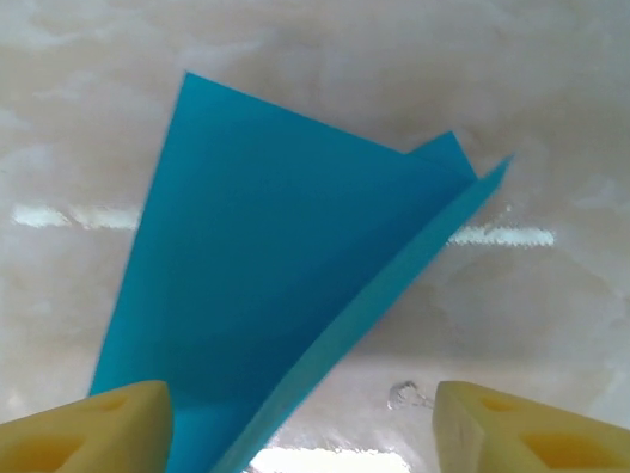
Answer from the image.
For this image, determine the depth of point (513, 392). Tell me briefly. Close to 13.1 centimetres.
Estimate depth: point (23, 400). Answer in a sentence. The depth is 12.7 centimetres.
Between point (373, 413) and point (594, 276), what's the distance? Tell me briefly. 7.1 centimetres
